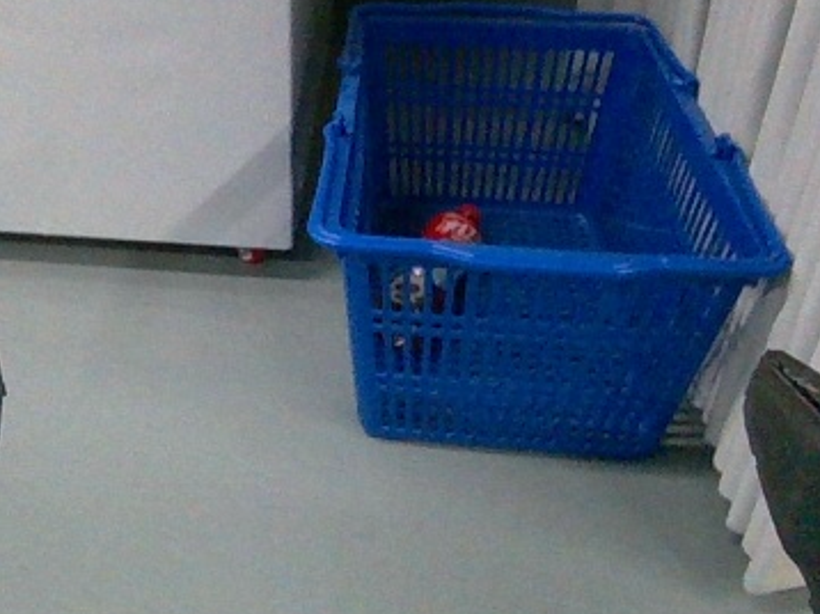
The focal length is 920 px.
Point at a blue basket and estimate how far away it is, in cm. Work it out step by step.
Location: (543, 328)
Endpoints: (311, 209), (788, 252)
Size in pixels = sqrt((788 - 311)^2 + (252 - 209)^2) = 479 px
Physical size ≈ 33.7 cm
Distance = focal length * physical size / size in pixels = 920 * 33.7 / 479 = 64.7 cm
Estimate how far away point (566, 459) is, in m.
0.803
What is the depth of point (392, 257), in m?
0.664
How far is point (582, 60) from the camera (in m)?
1.004
